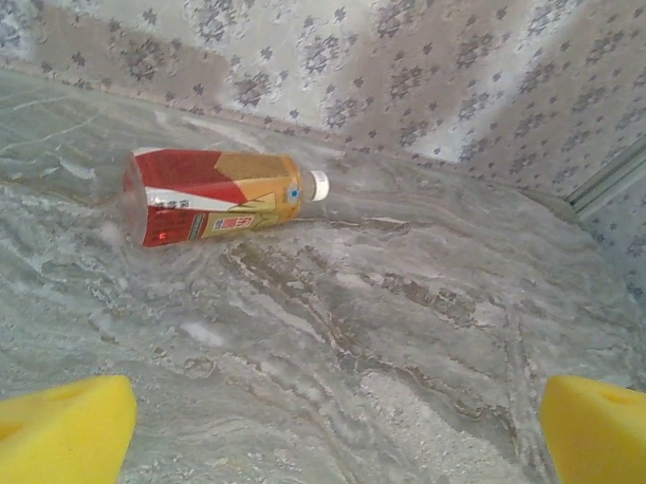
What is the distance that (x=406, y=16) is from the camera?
1.446 ft

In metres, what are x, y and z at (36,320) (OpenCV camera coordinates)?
(-0.188, 0.052, 0.272)

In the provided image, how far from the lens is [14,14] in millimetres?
371

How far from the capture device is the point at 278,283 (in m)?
0.37

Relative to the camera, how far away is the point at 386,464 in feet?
1.03

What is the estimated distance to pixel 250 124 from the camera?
1.597 feet

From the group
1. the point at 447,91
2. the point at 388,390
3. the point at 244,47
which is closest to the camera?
the point at 388,390

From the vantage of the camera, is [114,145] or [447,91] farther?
[447,91]

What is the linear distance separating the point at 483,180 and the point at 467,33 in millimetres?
252

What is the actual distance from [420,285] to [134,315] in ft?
0.93

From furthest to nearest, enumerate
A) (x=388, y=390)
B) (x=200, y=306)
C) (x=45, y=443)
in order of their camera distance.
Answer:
(x=388, y=390) > (x=200, y=306) > (x=45, y=443)

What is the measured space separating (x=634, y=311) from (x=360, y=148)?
487 millimetres

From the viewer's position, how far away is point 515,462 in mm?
364

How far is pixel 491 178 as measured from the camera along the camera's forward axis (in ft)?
2.29

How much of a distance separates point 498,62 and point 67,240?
508 mm

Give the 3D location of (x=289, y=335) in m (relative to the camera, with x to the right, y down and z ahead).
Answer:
(-0.028, 0.078, 0.346)

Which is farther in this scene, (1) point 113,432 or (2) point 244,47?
(2) point 244,47

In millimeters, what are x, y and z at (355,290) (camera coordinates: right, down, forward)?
(32, 47, 406)

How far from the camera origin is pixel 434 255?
49.1cm

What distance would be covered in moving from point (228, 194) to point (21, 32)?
0.858 feet

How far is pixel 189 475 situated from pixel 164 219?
0.566 ft

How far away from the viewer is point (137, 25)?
0.40 meters

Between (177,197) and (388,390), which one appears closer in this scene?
(177,197)
